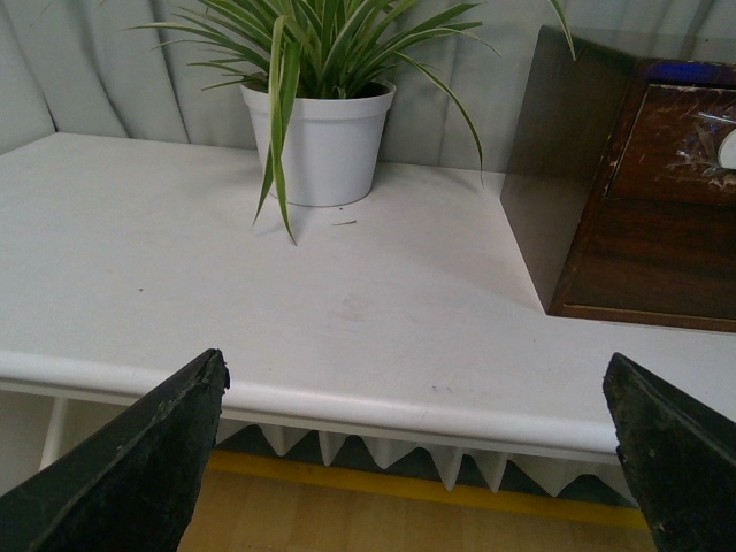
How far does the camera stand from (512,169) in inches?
22.06

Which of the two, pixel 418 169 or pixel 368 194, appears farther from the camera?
pixel 418 169

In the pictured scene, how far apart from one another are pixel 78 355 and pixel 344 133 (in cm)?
32.6

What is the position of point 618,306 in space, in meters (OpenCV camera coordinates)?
(0.217, 0.021, 0.394)

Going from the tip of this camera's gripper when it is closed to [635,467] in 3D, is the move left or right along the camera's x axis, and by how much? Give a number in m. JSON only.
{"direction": "right", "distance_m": 0.044}

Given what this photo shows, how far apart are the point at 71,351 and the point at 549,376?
1.161ft

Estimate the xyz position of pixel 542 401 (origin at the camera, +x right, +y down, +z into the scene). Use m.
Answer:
(0.122, 0.083, 0.318)

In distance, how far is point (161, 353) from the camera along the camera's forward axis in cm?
34.1

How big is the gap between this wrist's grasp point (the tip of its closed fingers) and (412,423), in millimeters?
221

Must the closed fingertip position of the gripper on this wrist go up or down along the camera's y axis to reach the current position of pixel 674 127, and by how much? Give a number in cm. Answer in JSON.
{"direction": "up", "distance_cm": 12.6}

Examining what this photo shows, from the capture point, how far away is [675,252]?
365 millimetres

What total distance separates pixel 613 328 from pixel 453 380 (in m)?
0.159

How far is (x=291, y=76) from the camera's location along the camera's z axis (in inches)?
16.76

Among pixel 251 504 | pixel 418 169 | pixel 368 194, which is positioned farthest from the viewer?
pixel 251 504

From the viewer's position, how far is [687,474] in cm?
7.7

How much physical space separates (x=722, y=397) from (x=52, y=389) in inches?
19.12

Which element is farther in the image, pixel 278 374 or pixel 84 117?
pixel 84 117

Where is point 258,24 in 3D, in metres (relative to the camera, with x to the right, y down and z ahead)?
(-0.110, -0.260, 0.459)

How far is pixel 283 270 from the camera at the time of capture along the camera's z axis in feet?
1.445

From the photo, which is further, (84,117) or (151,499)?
(84,117)

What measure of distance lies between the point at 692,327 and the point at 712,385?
0.075m

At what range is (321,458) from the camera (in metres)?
1.099

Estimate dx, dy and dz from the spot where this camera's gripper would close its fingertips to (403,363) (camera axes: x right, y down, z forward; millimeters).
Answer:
(18, 39, 241)

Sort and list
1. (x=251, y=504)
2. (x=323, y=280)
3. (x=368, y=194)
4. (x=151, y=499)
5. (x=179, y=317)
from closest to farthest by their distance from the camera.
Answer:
(x=151, y=499)
(x=179, y=317)
(x=323, y=280)
(x=368, y=194)
(x=251, y=504)

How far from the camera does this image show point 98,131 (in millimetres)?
735

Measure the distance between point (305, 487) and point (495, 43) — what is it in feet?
3.116

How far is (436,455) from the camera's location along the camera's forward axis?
1.050 m
